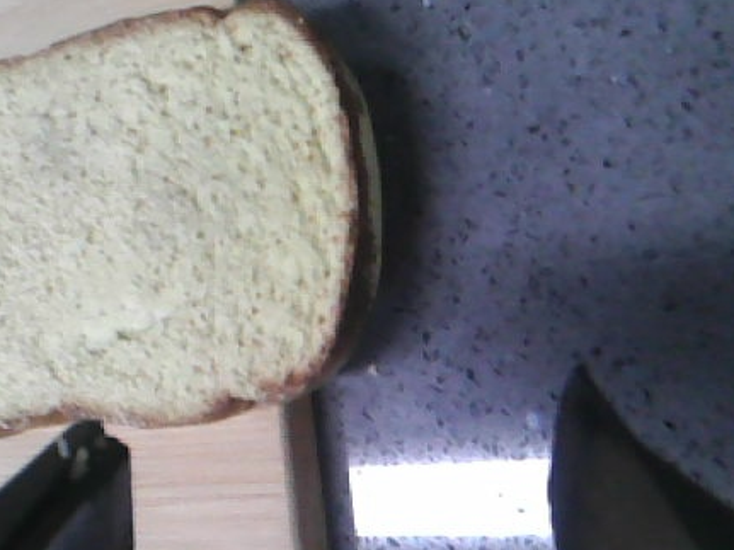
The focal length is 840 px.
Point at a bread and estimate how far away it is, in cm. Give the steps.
Pixel: (164, 188)
Opposite edges: (150, 17), (175, 425)
Size in the image = √((175 - 150)² + (425 - 17)²) = 409 px
Real size ≈ 11.2 cm
Distance = focal length · real size / size in the image = 840 · 11.2 / 409 = 23.0 cm
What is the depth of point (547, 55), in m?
0.21
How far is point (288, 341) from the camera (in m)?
0.21
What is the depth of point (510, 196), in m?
0.22
